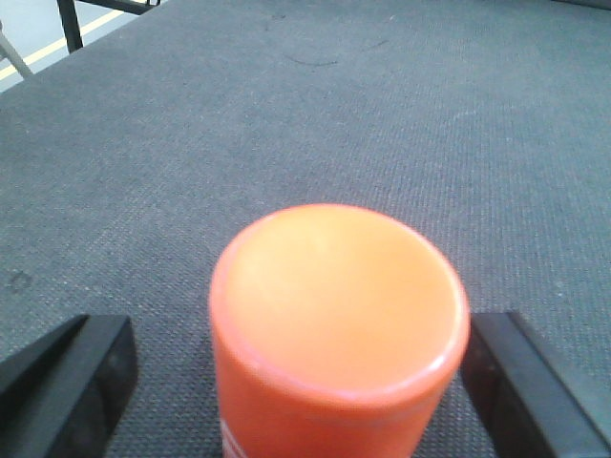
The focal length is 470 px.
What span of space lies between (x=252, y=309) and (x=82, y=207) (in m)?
0.15

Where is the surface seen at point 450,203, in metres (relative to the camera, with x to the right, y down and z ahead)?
(0.071, -0.002, 0.217)

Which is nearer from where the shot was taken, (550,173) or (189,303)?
(189,303)

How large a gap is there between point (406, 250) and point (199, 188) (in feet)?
0.47

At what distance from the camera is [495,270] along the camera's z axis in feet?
0.62

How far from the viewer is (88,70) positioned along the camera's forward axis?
0.30m

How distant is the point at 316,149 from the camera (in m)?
0.24

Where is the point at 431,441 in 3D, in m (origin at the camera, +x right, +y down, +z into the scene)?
(0.039, 0.066, 0.135)

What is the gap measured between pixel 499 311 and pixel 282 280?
0.12 metres

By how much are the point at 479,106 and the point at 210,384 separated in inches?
8.98

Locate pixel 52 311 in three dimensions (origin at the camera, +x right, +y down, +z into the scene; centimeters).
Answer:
(-8.2, 3.5, 16.1)

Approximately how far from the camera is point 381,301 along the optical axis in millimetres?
78

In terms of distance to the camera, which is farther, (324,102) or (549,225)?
(324,102)

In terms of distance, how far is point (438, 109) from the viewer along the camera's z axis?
28.1cm

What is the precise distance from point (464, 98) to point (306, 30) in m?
0.13

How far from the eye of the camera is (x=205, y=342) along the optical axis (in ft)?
0.51

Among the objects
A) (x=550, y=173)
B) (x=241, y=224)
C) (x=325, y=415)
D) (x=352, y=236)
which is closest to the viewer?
(x=325, y=415)

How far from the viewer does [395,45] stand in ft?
1.14

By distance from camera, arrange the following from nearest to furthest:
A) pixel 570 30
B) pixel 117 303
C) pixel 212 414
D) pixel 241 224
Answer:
pixel 212 414 < pixel 117 303 < pixel 241 224 < pixel 570 30

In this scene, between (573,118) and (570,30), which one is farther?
(570,30)

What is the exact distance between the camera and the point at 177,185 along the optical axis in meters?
0.22

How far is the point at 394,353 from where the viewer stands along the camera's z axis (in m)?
0.07

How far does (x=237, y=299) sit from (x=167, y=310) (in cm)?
9.5
